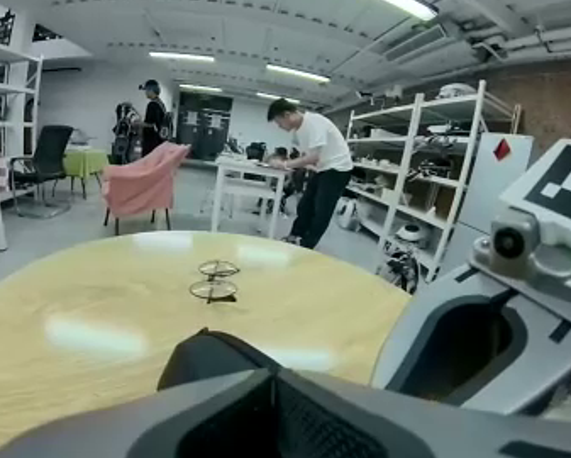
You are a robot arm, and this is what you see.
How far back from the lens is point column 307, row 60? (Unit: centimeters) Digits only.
463
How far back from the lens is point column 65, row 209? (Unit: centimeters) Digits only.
247
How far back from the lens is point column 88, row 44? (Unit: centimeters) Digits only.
370
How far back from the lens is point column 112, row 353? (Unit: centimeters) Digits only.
18
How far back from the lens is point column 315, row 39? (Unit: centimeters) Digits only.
368
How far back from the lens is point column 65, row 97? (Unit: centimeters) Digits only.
434
